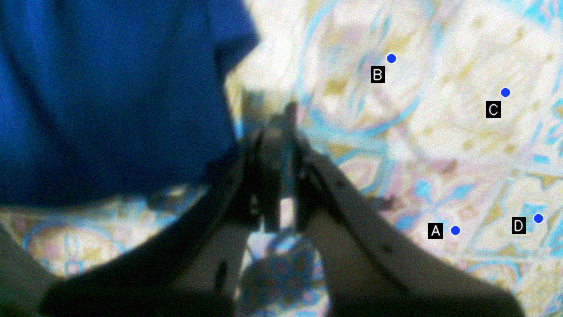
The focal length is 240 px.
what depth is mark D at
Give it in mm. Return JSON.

{"estimate_mm": 200}

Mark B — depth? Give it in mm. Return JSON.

{"estimate_mm": 146}

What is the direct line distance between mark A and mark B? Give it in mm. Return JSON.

{"estimate_mm": 153}

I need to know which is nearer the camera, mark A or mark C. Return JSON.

{"estimate": "mark C"}

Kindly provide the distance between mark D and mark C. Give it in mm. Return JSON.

{"estimate_mm": 124}

